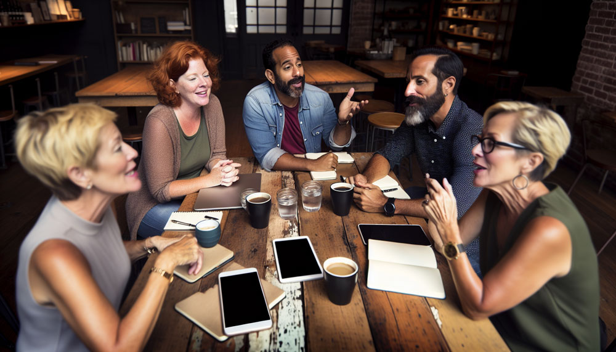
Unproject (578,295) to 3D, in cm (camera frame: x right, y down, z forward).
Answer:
(70, 31, 99)

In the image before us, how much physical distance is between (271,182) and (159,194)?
50cm

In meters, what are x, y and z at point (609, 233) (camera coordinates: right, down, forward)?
(2.28, 0.43, 2.89)

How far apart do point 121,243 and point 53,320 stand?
27 cm

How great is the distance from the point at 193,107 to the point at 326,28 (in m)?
6.60

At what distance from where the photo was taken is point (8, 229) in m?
2.75

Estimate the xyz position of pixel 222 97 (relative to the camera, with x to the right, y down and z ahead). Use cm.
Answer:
(-152, -140, 676)

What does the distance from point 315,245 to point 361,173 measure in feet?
2.23

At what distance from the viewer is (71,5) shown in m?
6.30

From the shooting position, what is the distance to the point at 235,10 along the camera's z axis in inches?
297

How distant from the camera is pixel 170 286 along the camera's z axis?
103 cm

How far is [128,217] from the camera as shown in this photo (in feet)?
6.07

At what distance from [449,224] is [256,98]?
1.52 metres

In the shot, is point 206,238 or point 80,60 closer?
point 206,238

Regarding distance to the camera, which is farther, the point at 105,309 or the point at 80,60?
the point at 80,60

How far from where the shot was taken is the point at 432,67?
183 centimetres

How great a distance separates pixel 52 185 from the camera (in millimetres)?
876

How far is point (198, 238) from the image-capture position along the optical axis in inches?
46.0

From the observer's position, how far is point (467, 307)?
3.06ft

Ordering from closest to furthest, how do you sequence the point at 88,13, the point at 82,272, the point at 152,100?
the point at 82,272
the point at 152,100
the point at 88,13

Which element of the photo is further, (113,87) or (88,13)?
(88,13)

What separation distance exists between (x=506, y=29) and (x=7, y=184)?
7.26 meters

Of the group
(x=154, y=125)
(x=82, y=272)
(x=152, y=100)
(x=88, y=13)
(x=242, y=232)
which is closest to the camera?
(x=82, y=272)
